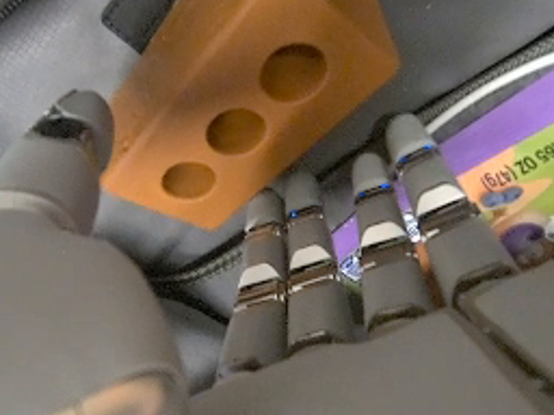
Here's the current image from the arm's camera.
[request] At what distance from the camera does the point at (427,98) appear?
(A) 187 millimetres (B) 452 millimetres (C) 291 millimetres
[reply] A
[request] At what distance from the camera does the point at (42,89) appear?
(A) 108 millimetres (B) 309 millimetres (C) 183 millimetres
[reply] C
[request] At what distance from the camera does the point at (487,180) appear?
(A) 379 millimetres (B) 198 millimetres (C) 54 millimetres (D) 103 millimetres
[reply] B
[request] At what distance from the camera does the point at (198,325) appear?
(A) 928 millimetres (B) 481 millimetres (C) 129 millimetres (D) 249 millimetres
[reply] D
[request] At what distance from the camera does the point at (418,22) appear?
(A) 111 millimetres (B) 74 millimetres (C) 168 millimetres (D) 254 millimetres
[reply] C
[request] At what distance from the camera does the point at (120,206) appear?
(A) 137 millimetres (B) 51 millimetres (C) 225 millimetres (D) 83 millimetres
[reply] C
